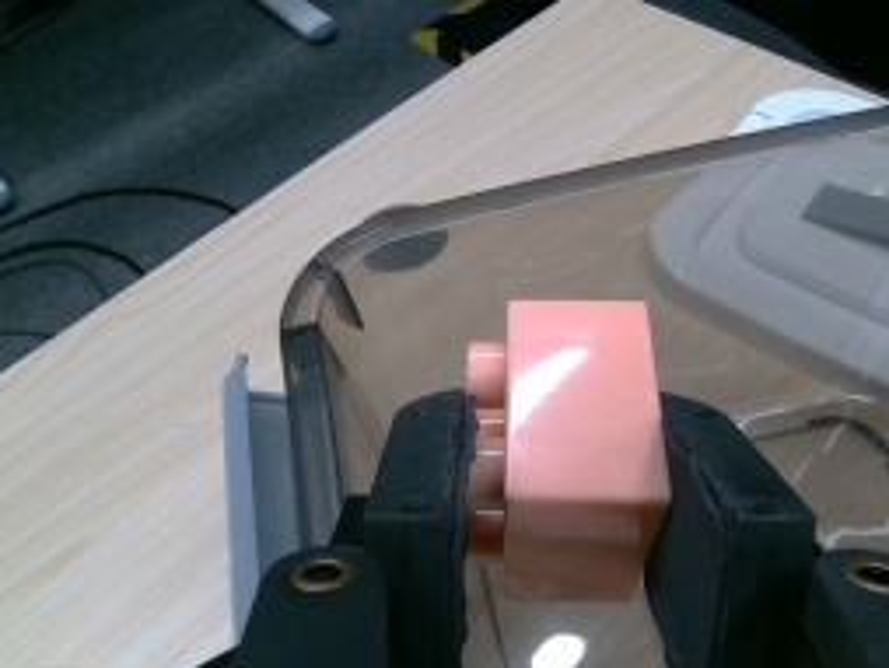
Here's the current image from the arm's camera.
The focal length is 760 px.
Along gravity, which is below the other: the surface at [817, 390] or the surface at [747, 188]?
The one that's lower is the surface at [817, 390].
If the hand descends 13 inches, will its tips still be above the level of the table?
No.
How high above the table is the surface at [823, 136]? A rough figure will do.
The surface at [823, 136] is 5 inches above the table.
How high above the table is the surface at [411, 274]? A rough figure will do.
Measured up from the table, the surface at [411, 274] is at 5 inches.
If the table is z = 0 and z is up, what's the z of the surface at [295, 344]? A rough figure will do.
The surface at [295, 344] is 5 inches above the table.
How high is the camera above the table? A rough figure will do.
The lens's height over the table is 11 inches.
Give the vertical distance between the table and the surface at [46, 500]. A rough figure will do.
Relative to the table, the height of the surface at [46, 500] is 0 inches.
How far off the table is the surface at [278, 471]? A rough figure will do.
Measured up from the table, the surface at [278, 471] is at 5 inches.
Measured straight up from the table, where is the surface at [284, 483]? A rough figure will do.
The surface at [284, 483] is 5 inches above the table.
